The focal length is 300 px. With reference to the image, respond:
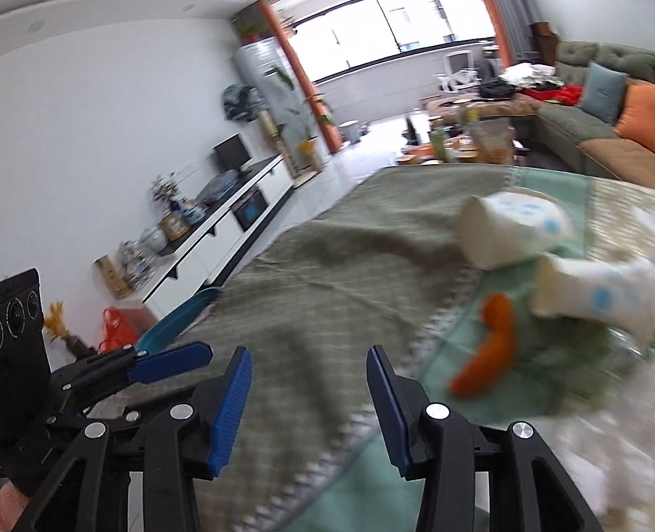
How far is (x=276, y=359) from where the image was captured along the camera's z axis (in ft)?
0.702

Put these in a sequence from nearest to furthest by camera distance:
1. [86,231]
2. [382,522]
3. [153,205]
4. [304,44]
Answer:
1. [382,522]
2. [86,231]
3. [153,205]
4. [304,44]

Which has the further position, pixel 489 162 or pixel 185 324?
pixel 489 162

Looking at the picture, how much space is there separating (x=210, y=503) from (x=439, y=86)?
4.787 metres

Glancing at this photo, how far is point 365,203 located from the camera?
36.8 centimetres

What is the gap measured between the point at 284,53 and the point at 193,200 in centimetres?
221.9

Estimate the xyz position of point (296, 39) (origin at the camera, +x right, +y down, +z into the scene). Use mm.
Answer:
(-416, -3593, 3809)

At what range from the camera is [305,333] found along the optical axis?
0.219m

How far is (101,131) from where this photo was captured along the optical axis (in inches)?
58.64

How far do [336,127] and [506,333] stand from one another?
389.0 cm

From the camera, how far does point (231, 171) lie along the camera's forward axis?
2.441 meters

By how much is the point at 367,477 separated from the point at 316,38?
17.680ft

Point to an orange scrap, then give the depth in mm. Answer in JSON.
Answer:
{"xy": [489, 346], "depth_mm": 151}

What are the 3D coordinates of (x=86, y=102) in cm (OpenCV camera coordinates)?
(-162.4, -116.3, 135.7)

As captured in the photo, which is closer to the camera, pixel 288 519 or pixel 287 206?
pixel 288 519

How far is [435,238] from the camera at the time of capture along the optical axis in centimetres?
25.3

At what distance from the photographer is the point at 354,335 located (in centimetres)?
20.7

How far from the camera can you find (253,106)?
2.765 meters
